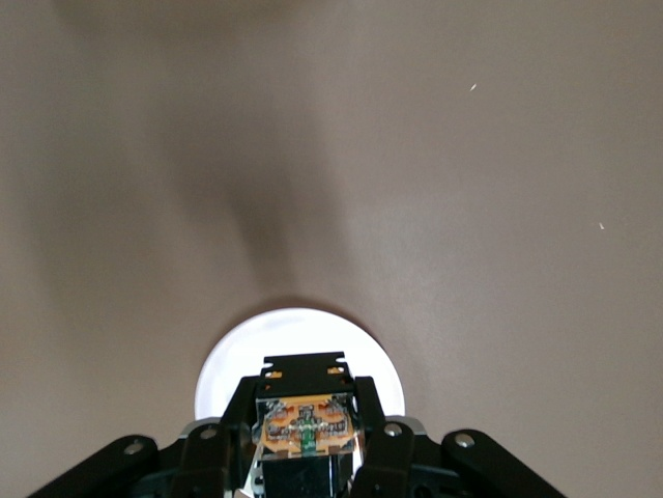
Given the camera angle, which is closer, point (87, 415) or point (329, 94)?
point (329, 94)

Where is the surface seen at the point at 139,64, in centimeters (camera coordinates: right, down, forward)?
(-17.2, -16.4, 35.1)

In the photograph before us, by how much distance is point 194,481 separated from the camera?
0.289ft

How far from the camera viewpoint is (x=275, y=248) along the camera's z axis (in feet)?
1.18

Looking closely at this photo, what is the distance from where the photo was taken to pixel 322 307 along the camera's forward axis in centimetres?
36.3

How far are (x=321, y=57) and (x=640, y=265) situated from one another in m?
0.34

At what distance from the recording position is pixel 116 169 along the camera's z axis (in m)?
0.36

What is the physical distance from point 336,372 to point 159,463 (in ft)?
0.20

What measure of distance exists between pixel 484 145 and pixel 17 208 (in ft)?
1.39

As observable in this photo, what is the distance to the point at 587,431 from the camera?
14.36 inches

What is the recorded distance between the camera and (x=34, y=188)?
360 mm

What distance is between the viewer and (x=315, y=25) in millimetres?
346

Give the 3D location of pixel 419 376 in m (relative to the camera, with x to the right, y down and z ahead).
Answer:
(0.078, 0.114, 0.365)

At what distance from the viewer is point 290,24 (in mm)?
346

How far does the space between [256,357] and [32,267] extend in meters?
0.22

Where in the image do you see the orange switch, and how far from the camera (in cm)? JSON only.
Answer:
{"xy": [309, 424], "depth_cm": 12.5}
